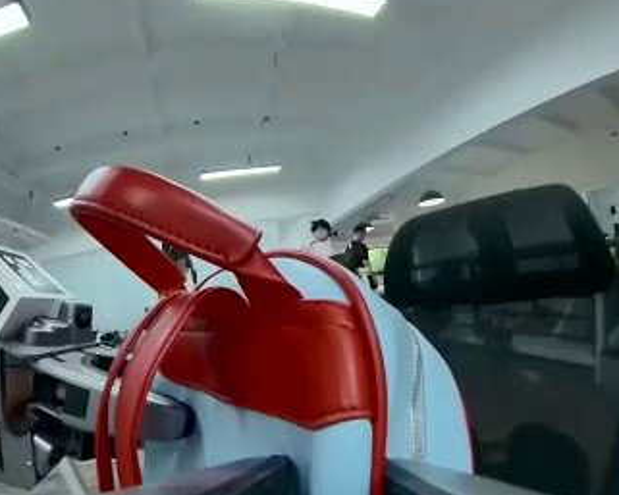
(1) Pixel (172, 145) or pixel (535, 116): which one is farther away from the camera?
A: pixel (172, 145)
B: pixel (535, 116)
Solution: A
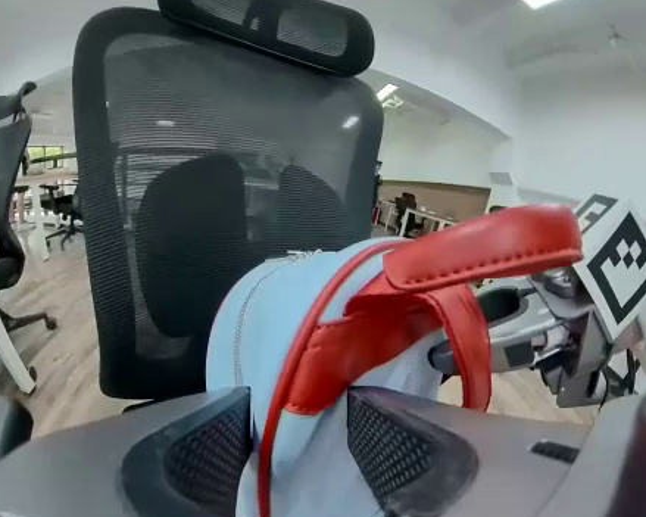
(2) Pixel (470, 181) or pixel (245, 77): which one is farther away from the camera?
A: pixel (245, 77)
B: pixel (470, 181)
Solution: B
